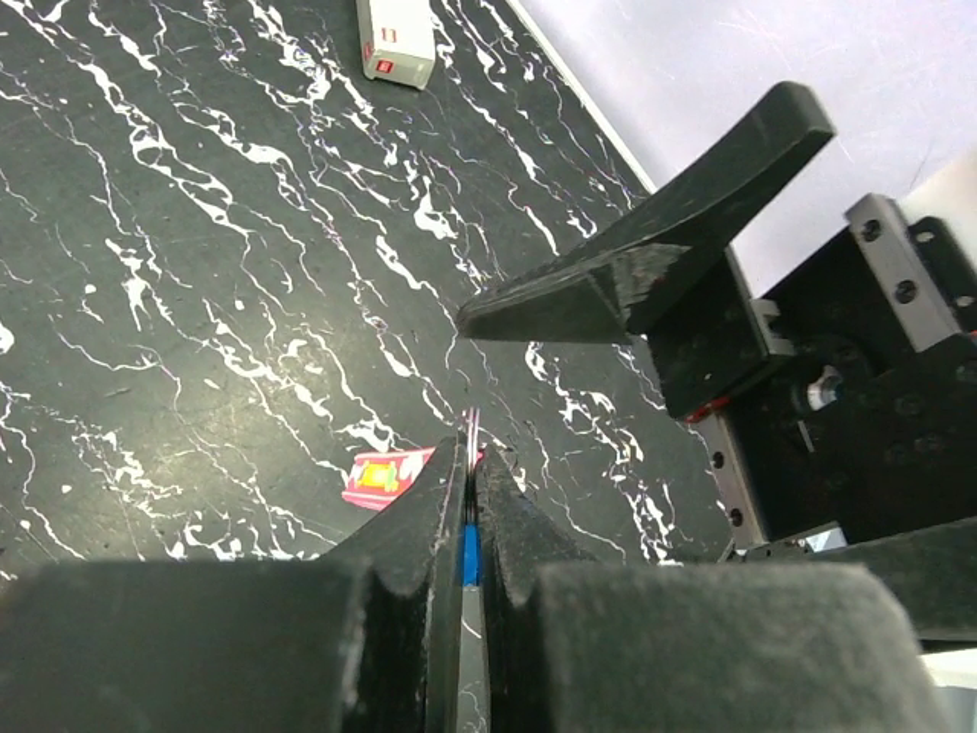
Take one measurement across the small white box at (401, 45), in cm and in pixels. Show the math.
Physical span ~ 6.1 cm
Edges: (361, 45), (434, 45)
Apparent span = 434 - 361 = 73 px
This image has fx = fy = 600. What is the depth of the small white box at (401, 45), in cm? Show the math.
Distance from the camera = focal length * physical span / apparent span = 600 * 6.1 / 73 = 50.1 cm
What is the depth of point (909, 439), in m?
0.141
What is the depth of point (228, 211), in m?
0.432
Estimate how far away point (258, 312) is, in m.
0.426
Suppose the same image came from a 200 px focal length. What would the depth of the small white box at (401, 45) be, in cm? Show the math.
Distance from the camera = focal length * physical span / apparent span = 200 * 6.1 / 73 = 16.7 cm
